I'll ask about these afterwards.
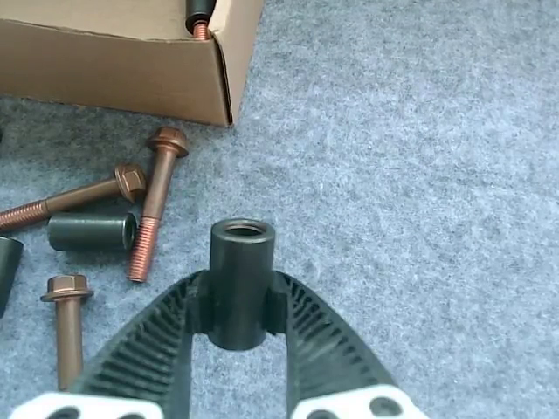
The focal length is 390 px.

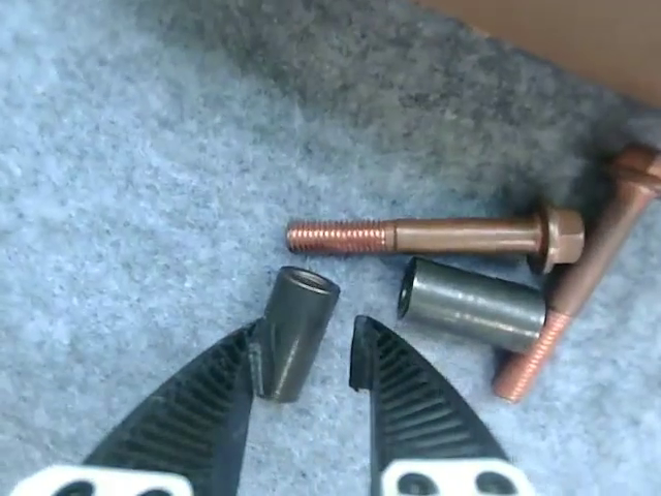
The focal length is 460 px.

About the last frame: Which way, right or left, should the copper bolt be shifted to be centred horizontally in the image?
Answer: left
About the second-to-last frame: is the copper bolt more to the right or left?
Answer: left
